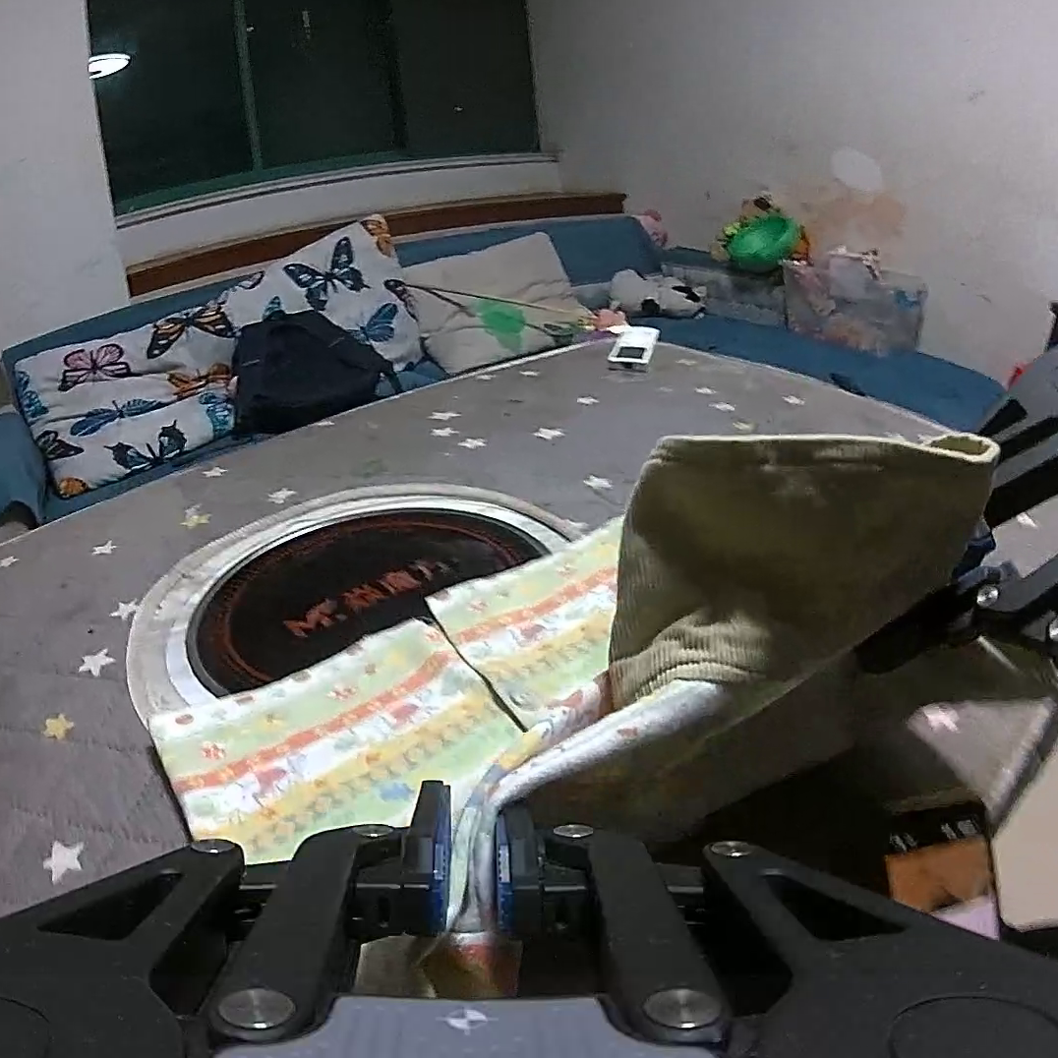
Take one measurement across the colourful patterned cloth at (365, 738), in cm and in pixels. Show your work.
Actual size ≈ 15.9 cm
Opposite edges: (182, 807), (491, 691)
Size in pixels = sqrt((491 - 182)^2 + (807 - 691)^2) = 330 px
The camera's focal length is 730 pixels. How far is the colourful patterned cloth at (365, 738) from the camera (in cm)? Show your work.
Depth = focal length * actual size / size in pixels = 730 * 15.9 / 330 = 35.2 cm
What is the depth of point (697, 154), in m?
2.28
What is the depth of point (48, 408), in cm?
158.7
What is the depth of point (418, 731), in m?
0.34
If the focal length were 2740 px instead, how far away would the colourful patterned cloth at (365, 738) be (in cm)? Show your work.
Depth = focal length * actual size / size in pixels = 2740 * 15.9 / 330 = 132.0 cm
